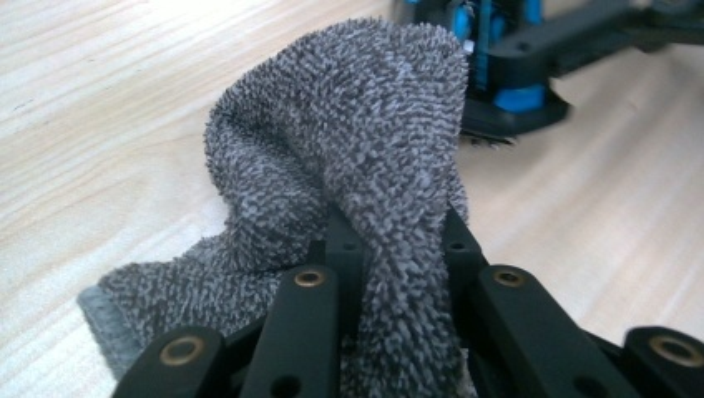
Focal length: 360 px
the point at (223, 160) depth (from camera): 10.0 cm
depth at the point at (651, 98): 18.3 cm
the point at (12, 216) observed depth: 11.9 cm
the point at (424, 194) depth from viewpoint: 7.6 cm
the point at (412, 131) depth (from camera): 7.9 cm
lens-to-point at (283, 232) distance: 9.3 cm
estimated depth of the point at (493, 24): 13.9 cm
